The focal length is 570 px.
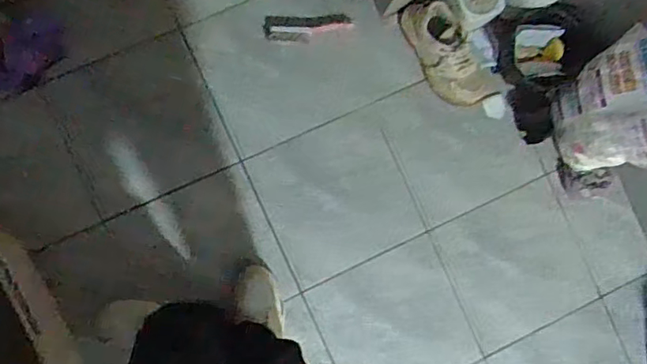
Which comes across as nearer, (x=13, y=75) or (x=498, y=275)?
(x=13, y=75)

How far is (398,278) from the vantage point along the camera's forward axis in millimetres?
1224

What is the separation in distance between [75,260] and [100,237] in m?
0.063

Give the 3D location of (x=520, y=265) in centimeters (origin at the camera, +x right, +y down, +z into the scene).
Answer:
(43.4, 18.5, 126.7)

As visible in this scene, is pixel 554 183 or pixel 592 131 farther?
pixel 554 183

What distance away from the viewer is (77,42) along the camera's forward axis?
113.6cm

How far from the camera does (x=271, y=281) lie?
1123mm

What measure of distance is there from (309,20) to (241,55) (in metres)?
0.158

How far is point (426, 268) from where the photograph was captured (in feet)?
4.037

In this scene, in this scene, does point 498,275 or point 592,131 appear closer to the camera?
point 592,131

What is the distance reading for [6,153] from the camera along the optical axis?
1103 mm

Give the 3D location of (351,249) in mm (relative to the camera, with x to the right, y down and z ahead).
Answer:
(59, 144, 1228)

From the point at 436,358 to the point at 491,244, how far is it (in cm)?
27.7

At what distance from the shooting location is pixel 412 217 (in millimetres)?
1247

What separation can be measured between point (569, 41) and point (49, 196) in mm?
1068

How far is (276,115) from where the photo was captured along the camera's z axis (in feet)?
3.913

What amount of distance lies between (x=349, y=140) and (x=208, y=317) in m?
0.465

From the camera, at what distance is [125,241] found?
1126mm

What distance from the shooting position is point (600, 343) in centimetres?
124.7

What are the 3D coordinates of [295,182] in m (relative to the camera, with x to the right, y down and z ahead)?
(-0.060, 0.002, 1.202)

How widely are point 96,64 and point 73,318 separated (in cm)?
50.1
